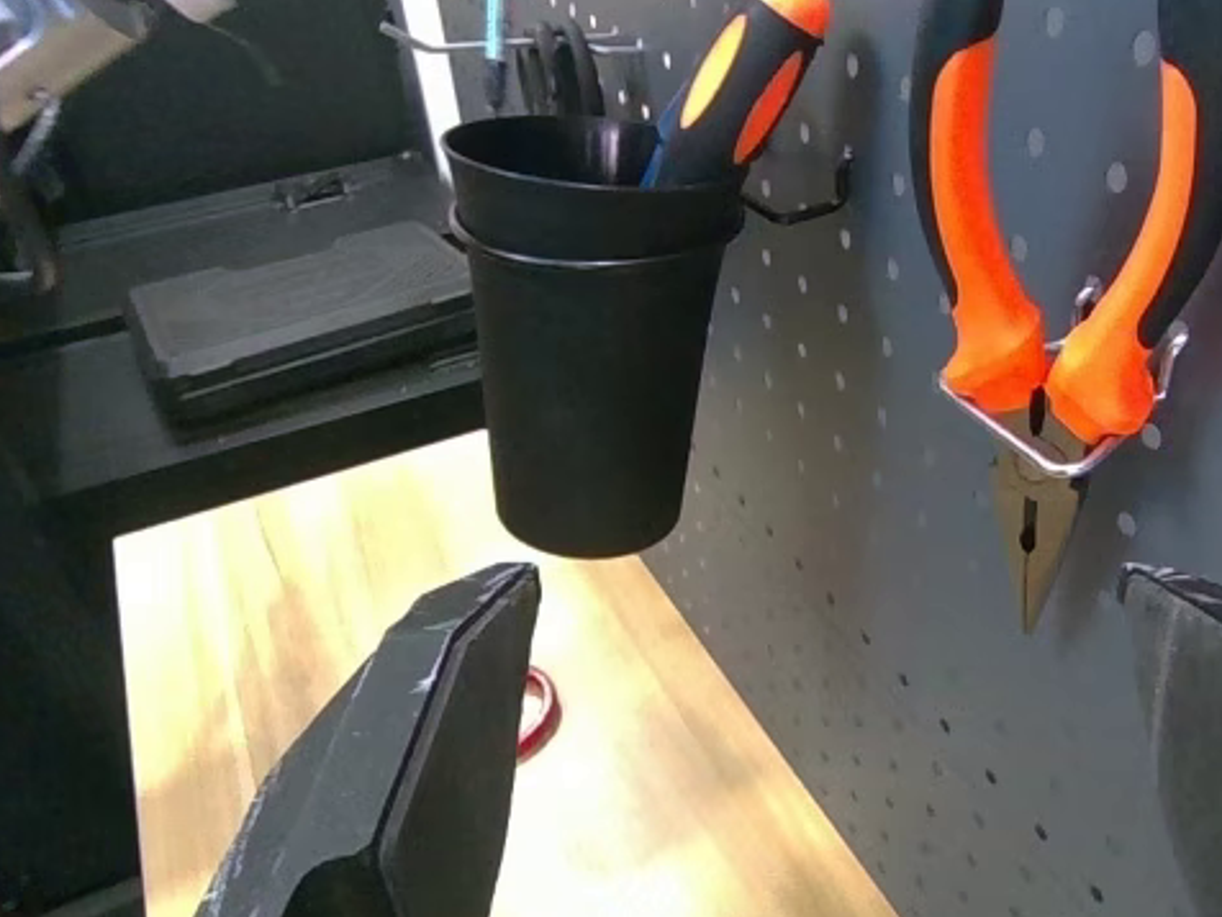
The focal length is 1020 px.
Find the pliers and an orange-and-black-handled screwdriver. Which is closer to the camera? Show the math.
Pliers: at (1061, 414), depth ≈ 21.0 cm
Orange-and-black-handled screwdriver: at (720, 124), depth ≈ 26.2 cm
Depths: 21.0 < 26.2
Closer to the camera: pliers
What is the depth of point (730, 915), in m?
0.446
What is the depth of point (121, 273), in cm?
120.1
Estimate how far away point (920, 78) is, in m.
0.182
